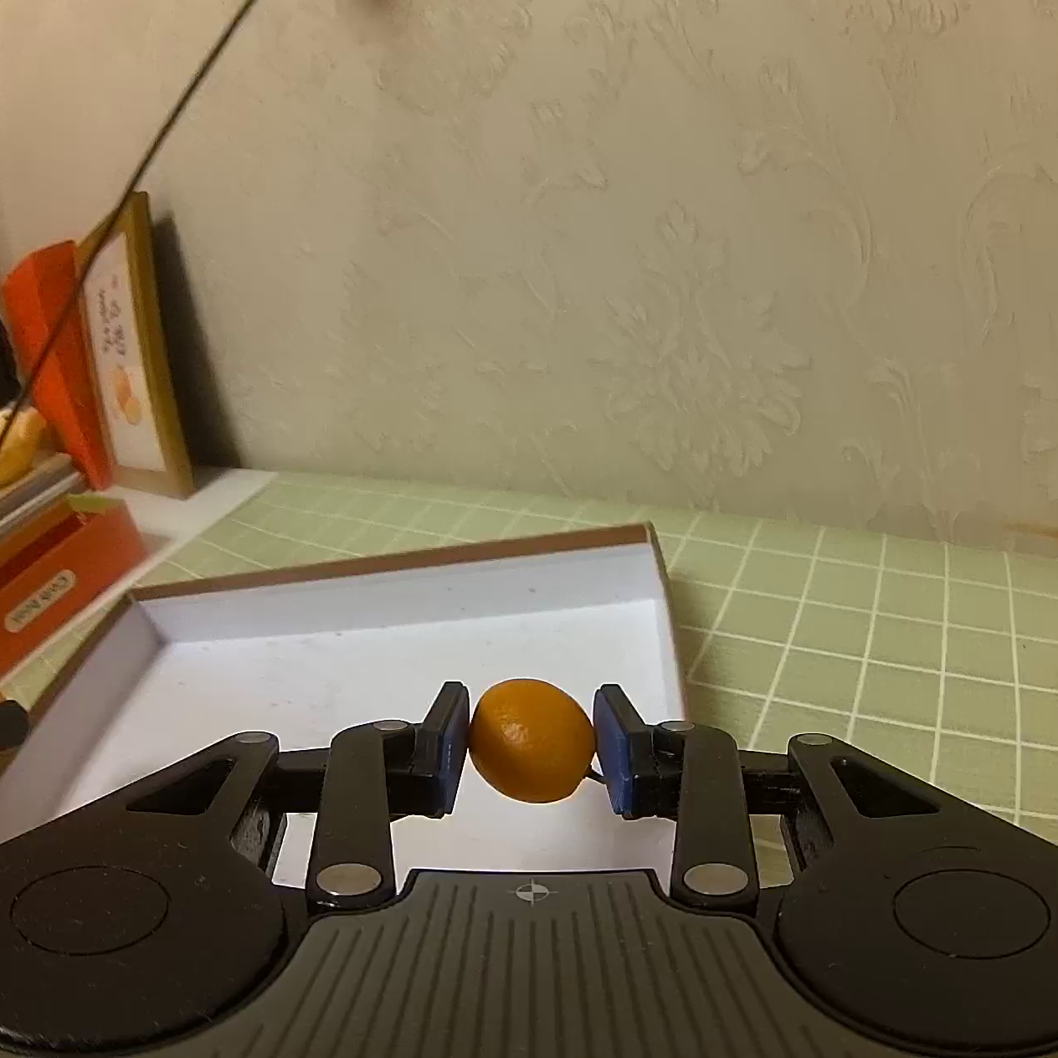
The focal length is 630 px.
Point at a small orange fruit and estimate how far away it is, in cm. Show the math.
Pixel: (531, 738)
Edge pixels: (503, 794), (556, 687)
Span in the image = √((556 − 503)² + (794 − 687)²) = 119 px
True span ≈ 2.6 cm
Depth = focal length × true span / span in the image = 630 × 2.6 / 119 = 13.8 cm
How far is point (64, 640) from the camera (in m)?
0.388
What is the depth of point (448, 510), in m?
0.432
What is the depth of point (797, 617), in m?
0.281
